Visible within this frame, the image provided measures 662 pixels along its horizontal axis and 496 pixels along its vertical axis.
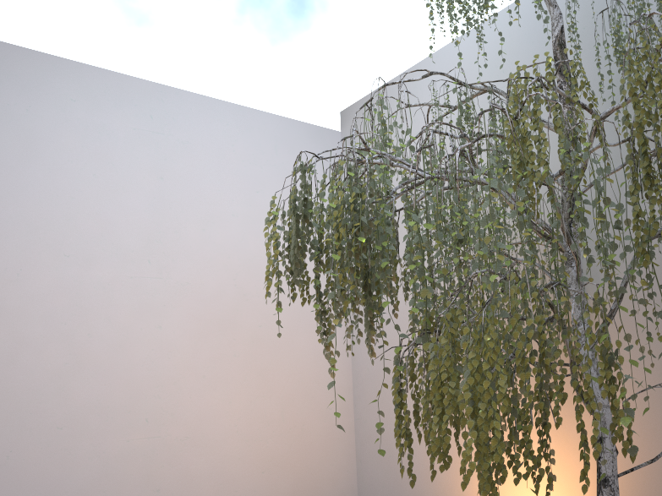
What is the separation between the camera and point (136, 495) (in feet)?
13.2

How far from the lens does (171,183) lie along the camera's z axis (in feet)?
15.0

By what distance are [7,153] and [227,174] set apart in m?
1.16

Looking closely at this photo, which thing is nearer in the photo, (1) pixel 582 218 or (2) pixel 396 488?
(1) pixel 582 218

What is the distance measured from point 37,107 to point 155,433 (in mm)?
1834

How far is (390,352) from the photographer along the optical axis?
15.1 feet

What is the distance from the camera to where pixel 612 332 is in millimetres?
3205

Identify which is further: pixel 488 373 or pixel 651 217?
pixel 651 217

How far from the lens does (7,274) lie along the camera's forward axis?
13.0 feet

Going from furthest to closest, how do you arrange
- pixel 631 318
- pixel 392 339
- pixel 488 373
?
pixel 392 339 > pixel 631 318 > pixel 488 373

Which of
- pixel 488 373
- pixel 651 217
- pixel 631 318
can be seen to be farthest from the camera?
pixel 631 318

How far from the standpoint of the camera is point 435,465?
4.13m

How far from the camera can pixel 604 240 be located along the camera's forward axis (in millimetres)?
1785

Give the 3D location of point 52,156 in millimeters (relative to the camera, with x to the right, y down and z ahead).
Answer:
(-1419, -474, 4236)

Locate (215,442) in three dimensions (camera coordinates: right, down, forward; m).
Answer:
(-0.62, 1.11, 4.30)

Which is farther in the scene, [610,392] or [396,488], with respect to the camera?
[396,488]

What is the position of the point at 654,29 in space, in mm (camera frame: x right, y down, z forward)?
(895, -632, 1899)

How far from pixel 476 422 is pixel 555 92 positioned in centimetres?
105

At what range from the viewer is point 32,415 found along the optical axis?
3.87 m

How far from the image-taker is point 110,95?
449cm

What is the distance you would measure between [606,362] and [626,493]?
5.55ft

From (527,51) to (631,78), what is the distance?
208 centimetres

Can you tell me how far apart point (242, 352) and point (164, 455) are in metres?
0.71
